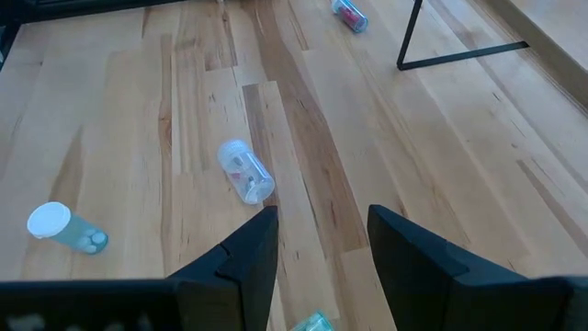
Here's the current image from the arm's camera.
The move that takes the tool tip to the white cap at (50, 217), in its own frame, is 19.9 centimetres to the left, 5.8 centimetres down and 9.7 centimetres forward.
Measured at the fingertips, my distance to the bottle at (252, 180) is 18.1 centimetres.
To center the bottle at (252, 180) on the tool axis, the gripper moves 5.6 centimetres to the left and 5.6 centimetres down.
